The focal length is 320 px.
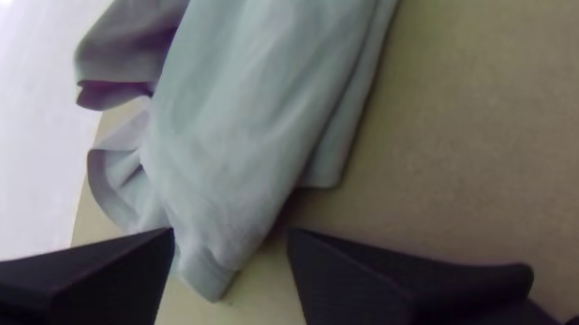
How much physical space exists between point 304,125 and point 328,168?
1.9 centimetres

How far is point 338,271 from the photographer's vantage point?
0.075 meters

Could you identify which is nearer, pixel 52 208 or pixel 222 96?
pixel 222 96

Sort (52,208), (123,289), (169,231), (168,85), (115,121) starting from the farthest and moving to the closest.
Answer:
1. (52,208)
2. (115,121)
3. (168,85)
4. (169,231)
5. (123,289)

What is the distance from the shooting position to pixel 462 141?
10.1cm

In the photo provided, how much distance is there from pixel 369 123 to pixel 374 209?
0.034 meters

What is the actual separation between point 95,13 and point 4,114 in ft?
0.717

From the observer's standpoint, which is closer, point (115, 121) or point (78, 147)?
point (115, 121)

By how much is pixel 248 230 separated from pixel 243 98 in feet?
0.173

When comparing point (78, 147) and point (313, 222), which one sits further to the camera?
point (78, 147)

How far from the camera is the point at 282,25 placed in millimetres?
119

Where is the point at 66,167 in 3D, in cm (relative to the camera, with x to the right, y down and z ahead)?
(-31.7, 0.9, 38.3)

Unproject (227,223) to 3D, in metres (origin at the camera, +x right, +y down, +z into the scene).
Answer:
(-0.025, 0.025, 0.129)

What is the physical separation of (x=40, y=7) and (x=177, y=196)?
44.0cm

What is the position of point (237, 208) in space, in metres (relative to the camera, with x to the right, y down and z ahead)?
(-0.021, 0.019, 0.128)

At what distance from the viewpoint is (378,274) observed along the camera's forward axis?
0.195ft

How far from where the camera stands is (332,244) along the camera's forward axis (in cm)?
8.2

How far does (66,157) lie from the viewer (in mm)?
385

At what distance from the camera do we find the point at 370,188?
4.64 inches

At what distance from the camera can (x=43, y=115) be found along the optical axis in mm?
354

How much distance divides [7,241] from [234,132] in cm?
41.5

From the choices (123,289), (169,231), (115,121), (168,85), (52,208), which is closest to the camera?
(123,289)

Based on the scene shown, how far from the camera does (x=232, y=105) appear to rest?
0.130 metres
